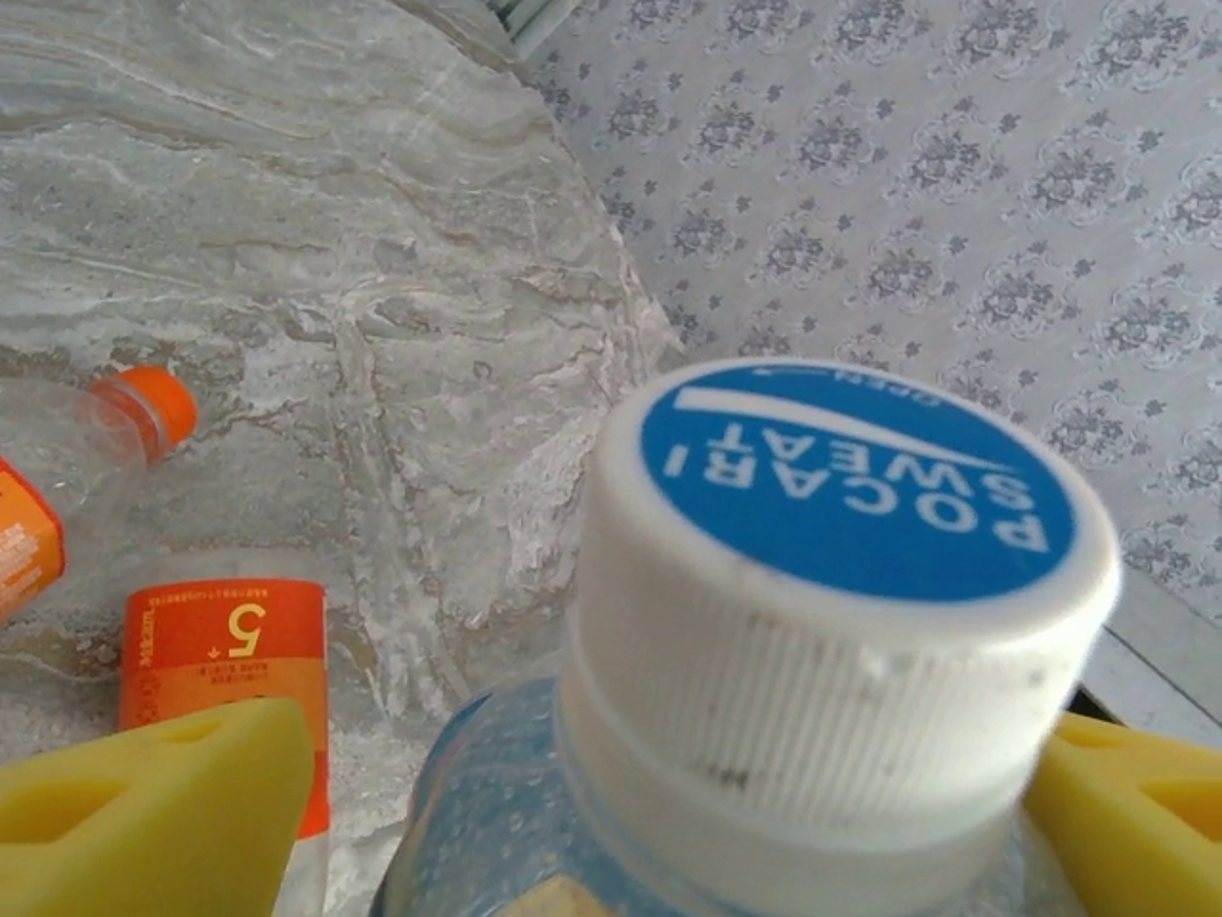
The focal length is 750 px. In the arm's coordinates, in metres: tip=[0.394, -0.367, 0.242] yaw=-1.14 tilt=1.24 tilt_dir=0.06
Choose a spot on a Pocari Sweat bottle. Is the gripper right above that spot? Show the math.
Pocari Sweat bottle: pixel (841, 631)
Spot straight below the gripper: (84, 888)
Offset right in the picture ~ -0.028 m, after correcting for the viewing angle (in raw pixels, the point is right of the landing spot)
Offset up in the picture ~ -0.008 m, after correcting for the viewing angle (in raw pixels, the point is above the landing spot)
Picture right, in the arm's axes = (cos(yaw), sin(yaw)) = (cos(-1.14), sin(-1.14)) = (0.418, -0.909)
Picture up, in the arm's axes = (-sin(yaw), cos(yaw)) = (0.909, 0.418)
Move = offset right * picture right + offset up * picture up = -0.028 * (0.418, -0.909) + (-0.008) * (0.909, 0.418) = (-0.019, 0.022) m
Target = tip + move = (0.394, -0.367) + (-0.019, 0.022) = (0.375, -0.345) m
Length of the move = sqrt((-0.019)**2 + 0.022**2) = 0.029 m
Lined up (within 0.02 m)? 0.029 >= 0.02, so no
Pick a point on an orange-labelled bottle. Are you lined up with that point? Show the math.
Orange-labelled bottle: pixel (226, 669)
Spot straight below the gripper: (84, 888)
Offset right in the picture ~ -0.001 m
Offset up in the picture ~ 0.049 m
Picture right, in the arm's axes = (cos(yaw), sin(yaw)) = (cos(-1.14), sin(-1.14)) = (0.418, -0.909)
Picture up, in the arm's axes = (-sin(yaw), cos(yaw)) = (0.909, 0.418)
Move = offset right * picture right + offset up * picture up = -0.001 * (0.418, -0.909) + 0.049 * (0.909, 0.418) = (0.044, 0.021) m
Target = tip + move = (0.394, -0.367) + (0.044, 0.021) = (0.438, -0.346) m
Length of the move = sqrt(0.044**2 + 0.021**2) = 0.049 m
Lined up (within 0.02 m)? 0.049 >= 0.02, so no
